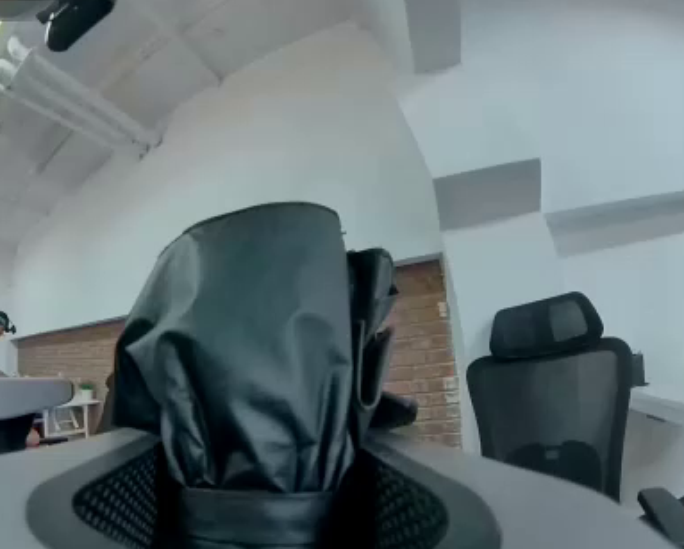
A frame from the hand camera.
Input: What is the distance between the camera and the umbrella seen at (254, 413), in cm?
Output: 7.0 cm
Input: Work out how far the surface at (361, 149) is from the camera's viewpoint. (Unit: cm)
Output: 127.5 cm
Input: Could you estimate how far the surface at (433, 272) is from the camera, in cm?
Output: 121.7 cm
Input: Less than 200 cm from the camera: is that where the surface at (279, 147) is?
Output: yes
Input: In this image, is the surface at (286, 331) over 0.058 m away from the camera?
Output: yes
